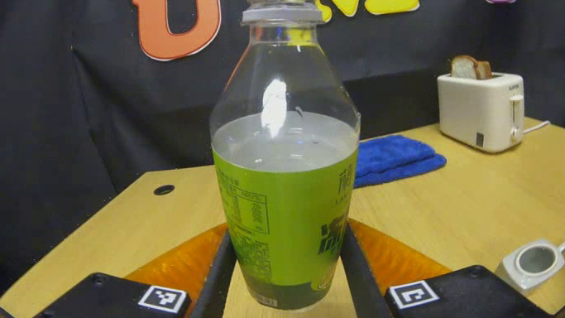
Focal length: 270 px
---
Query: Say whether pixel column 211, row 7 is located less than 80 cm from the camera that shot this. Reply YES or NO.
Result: YES
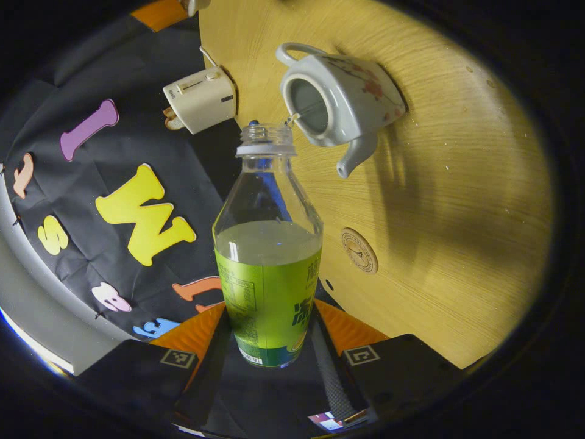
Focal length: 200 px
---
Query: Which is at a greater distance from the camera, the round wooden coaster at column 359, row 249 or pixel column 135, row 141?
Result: pixel column 135, row 141
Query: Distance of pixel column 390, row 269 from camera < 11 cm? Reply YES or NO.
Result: NO
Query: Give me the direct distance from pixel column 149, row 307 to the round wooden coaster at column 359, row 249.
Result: 90.2 cm
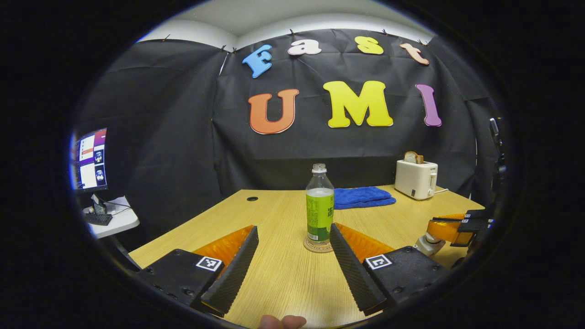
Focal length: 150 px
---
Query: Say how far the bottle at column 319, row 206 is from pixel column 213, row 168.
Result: 77.6 cm
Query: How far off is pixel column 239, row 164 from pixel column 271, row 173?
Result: 20.0 cm
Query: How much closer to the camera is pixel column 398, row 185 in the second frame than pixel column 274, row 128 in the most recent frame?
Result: 55.9 cm
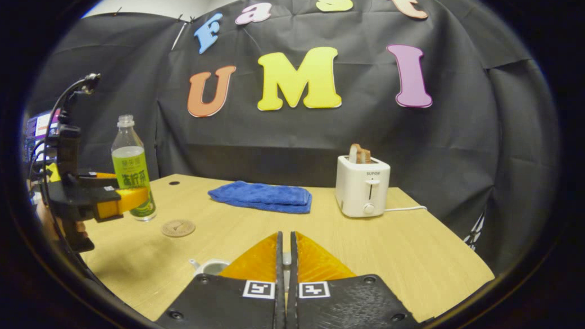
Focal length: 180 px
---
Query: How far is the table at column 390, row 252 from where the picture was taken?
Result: 28.6 cm
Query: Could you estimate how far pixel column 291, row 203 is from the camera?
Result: 53.6 cm
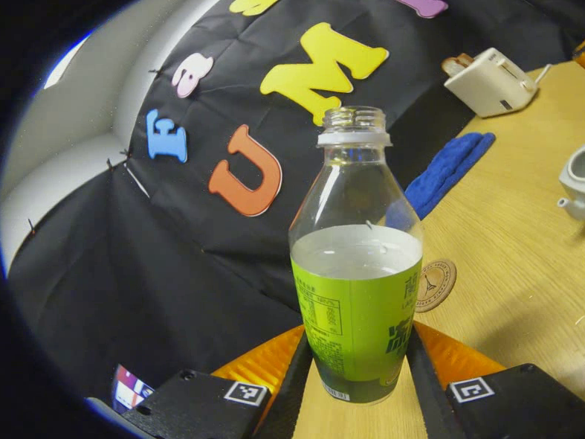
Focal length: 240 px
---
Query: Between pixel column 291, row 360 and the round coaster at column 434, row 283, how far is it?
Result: 24.8 cm
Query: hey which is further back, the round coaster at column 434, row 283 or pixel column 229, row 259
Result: pixel column 229, row 259
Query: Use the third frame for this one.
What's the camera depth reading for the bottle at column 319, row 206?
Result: 25.9 cm
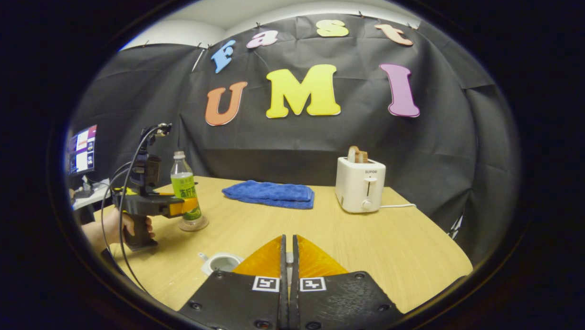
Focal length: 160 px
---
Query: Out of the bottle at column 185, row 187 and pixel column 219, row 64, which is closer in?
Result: the bottle at column 185, row 187
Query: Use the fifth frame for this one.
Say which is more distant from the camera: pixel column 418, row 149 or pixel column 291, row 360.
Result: pixel column 418, row 149
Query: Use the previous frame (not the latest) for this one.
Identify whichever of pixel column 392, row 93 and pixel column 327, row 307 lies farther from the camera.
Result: pixel column 392, row 93
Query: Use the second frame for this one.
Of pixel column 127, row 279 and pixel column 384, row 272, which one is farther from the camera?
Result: pixel column 127, row 279
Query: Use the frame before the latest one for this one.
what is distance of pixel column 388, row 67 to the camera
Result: 51.9 cm
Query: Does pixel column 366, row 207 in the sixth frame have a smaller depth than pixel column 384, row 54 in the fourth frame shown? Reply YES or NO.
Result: YES
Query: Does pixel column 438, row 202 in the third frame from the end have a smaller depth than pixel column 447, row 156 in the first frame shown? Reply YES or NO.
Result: NO
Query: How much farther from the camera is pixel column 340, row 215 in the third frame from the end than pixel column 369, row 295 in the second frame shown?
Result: 11.2 cm
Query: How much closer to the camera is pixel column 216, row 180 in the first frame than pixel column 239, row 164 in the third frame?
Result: 19.9 cm
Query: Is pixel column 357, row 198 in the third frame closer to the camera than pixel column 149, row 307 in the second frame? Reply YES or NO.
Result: YES
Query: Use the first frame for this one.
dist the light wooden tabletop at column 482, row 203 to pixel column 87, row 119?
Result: 101.3 cm
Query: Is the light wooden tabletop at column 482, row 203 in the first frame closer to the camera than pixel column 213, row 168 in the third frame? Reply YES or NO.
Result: YES
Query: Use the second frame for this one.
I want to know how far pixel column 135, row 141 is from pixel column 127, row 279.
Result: 63.0 cm
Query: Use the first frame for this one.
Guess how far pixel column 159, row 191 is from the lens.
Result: 56.7 cm
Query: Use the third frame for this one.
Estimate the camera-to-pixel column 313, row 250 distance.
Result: 26.5 cm
